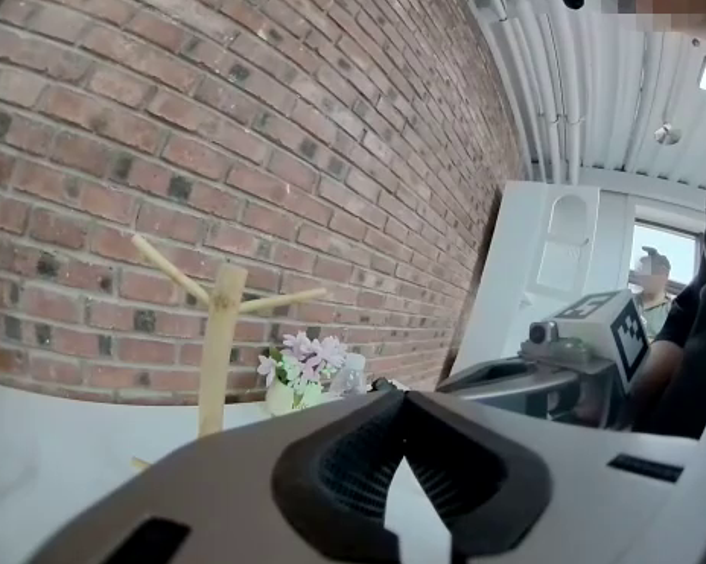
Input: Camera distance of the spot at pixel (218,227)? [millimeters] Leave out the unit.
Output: 409
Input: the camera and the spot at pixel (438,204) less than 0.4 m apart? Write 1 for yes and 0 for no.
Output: 0
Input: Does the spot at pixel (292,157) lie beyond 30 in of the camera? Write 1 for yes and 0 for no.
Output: 0
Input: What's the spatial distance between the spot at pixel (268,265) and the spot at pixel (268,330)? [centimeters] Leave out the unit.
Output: 15.0
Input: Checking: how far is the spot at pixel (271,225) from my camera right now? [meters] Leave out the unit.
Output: 0.473
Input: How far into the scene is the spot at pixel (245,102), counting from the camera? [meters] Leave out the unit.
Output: 0.366
